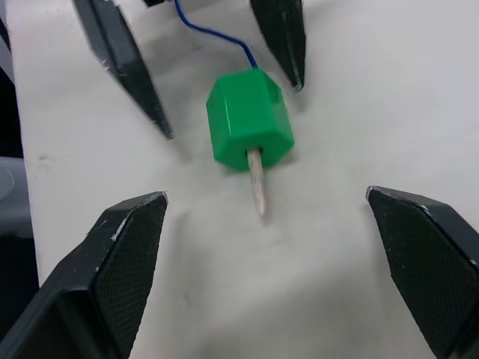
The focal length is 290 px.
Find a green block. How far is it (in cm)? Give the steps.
Location: (245, 105)
Edges: (210, 129), (286, 111)
Span in the image = √((286 - 210)² + (129 - 111)²) = 78 px
Actual span ≈ 3.1 cm
Depth = focal length × actual span / span in the image = 290 × 3.1 / 78 = 11.5 cm
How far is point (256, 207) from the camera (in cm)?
11.7
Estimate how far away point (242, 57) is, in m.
0.156
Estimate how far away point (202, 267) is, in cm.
10.9
